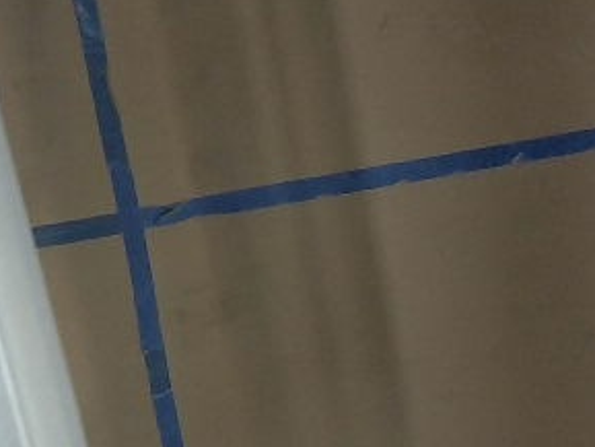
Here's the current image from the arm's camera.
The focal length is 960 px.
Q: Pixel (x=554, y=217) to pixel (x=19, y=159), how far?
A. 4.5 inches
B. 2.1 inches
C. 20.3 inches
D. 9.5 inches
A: D.
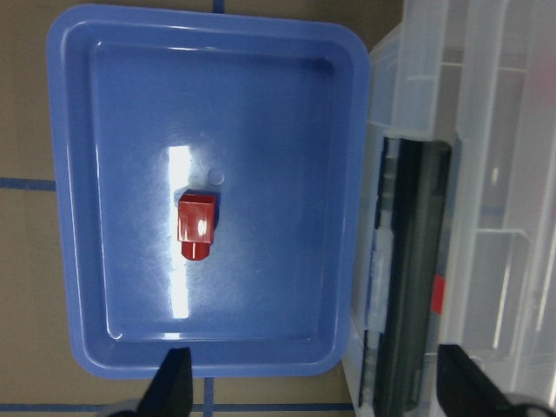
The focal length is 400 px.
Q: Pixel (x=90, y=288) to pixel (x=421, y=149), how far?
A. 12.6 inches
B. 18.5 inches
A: A.
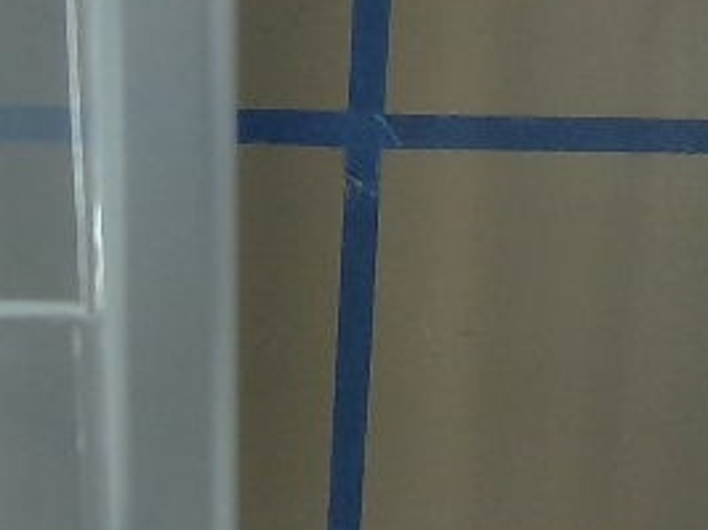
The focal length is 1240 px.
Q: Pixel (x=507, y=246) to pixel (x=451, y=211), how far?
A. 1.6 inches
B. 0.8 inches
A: B.
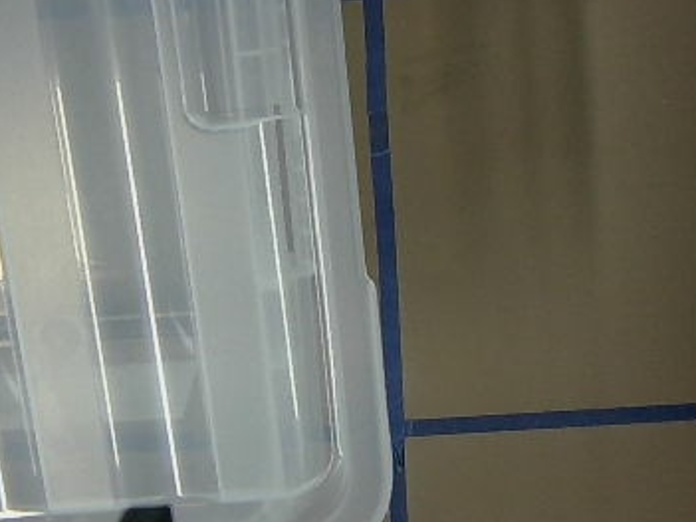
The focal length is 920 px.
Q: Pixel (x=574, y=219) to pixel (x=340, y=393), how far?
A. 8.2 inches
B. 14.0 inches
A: A.
